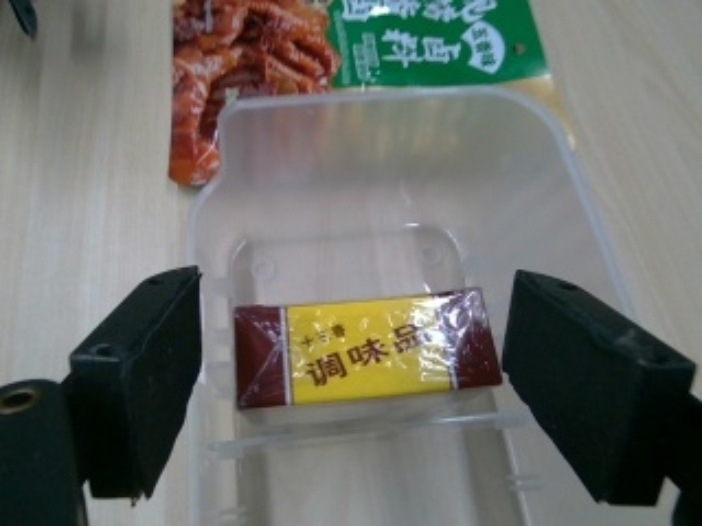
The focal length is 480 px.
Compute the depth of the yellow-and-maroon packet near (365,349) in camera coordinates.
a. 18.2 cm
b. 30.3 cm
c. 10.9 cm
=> c. 10.9 cm
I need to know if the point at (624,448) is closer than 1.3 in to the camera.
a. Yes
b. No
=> b. No
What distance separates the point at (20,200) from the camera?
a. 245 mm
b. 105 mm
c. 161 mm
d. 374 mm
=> a. 245 mm
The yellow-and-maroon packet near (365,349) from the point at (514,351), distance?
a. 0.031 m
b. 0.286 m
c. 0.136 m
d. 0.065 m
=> a. 0.031 m
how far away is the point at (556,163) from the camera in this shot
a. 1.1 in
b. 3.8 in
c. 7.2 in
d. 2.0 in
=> c. 7.2 in
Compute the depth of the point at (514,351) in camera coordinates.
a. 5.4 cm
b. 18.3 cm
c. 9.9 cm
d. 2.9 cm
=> c. 9.9 cm
